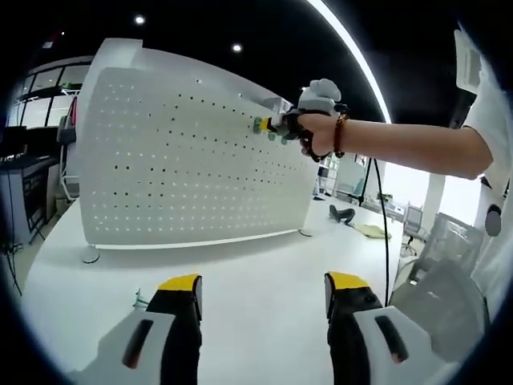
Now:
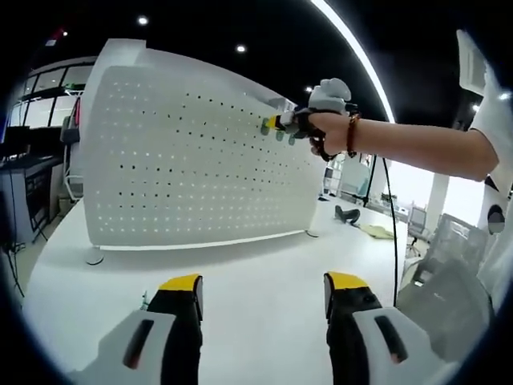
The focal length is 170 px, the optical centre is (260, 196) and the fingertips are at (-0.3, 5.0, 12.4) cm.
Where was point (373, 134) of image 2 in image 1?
[361, 134]
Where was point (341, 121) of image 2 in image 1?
[328, 122]
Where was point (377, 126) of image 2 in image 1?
[367, 126]
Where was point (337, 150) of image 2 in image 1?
[326, 150]
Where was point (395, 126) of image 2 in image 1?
[386, 126]
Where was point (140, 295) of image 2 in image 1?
[134, 292]
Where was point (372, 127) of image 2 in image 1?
[361, 127]
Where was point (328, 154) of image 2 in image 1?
[317, 154]
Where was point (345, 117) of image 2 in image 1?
[333, 118]
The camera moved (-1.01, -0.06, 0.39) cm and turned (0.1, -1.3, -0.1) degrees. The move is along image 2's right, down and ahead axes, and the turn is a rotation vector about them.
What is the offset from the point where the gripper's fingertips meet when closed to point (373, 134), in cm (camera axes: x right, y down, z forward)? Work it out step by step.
In image 1: (361, 134)
Lens distortion: too large to triangulate
Estimated depth ≈ 18.9 cm
Right of the camera ≈ 15.8 cm
Down from the camera ≈ -8.7 cm
From the fingertips = (right, down, depth) − fingertips = (15.8, -8.7, 18.9) − (-0.3, 5.0, 12.4) = (16.1, -13.7, 6.5) cm
Would closing now pinch that exact spot? no
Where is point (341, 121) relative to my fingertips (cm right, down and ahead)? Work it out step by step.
In image 1: (328, 122)
Lens distortion: too large to triangulate
Estimated depth ≈ 22.1 cm
Right of the camera ≈ 12.3 cm
Down from the camera ≈ -11.5 cm
From the fingertips = (right, down, depth) − fingertips = (12.3, -11.5, 22.1) − (-0.3, 5.0, 12.4) = (12.6, -16.5, 9.7) cm
Would closing now pinch that exact spot? no
